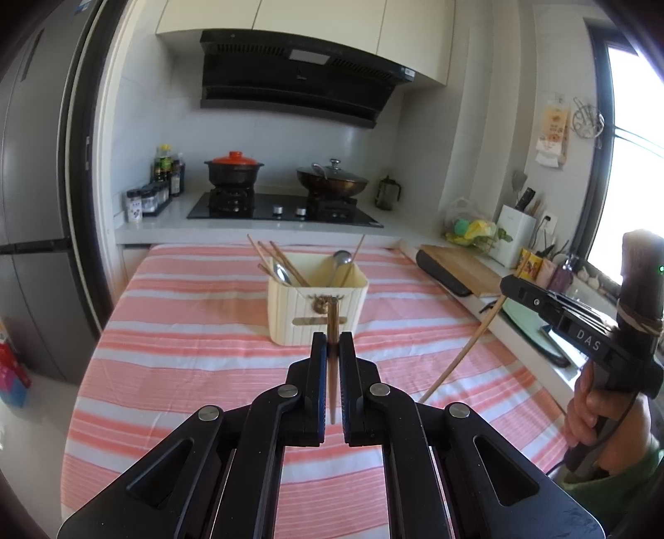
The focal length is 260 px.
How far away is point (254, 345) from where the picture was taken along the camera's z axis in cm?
42.8

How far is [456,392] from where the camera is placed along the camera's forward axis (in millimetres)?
391

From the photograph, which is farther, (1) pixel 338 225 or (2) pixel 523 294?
(1) pixel 338 225

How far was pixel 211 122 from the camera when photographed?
1008 mm

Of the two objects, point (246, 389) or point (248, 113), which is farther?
point (248, 113)

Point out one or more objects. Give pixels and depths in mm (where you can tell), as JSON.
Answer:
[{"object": "striped cloth", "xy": [187, 332], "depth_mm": 410}, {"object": "brown chopstick", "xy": [332, 332]}, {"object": "cream holder", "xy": [316, 309], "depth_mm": 416}]

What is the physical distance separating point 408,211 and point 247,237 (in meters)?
0.853

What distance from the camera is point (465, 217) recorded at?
3.237 feet

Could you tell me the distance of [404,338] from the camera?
1.685ft

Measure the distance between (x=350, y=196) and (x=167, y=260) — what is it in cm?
77.8

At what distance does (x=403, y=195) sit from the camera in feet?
4.252

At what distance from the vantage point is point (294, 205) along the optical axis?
3.557ft

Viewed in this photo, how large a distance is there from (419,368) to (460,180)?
94.6 centimetres

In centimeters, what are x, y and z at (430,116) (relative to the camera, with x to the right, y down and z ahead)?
(50.0, -78.7, 103.2)

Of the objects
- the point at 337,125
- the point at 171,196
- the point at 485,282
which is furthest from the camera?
the point at 337,125

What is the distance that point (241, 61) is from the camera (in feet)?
2.475

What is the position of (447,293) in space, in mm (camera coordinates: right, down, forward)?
(364, 59, 731)

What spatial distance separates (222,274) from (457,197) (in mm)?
1044
